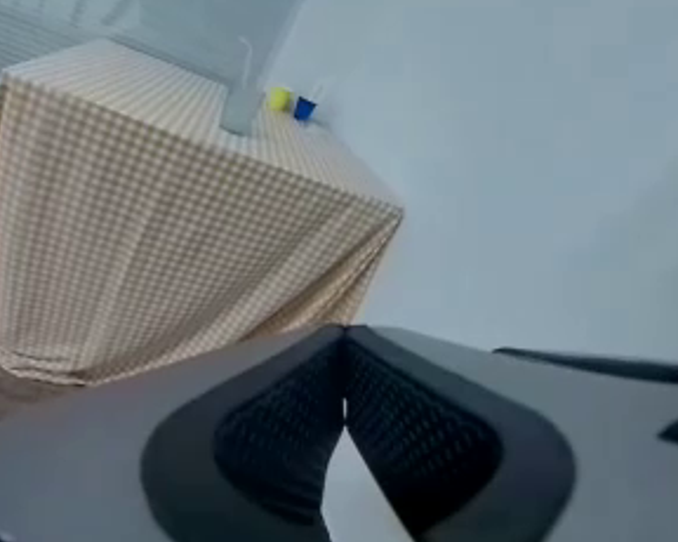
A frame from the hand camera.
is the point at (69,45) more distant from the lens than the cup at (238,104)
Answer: Yes
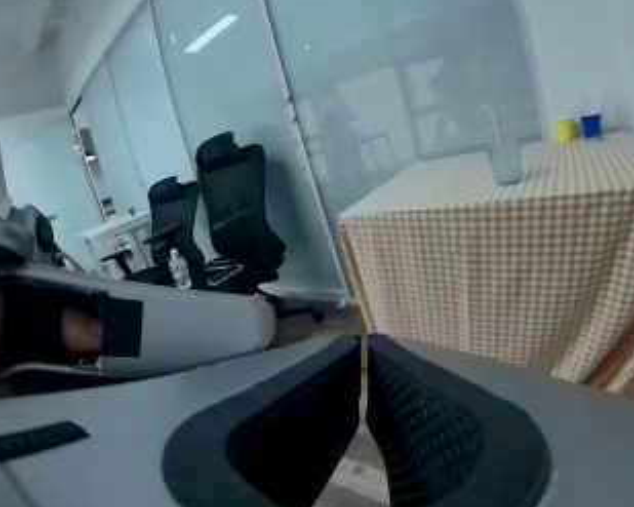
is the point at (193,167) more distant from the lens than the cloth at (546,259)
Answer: Yes
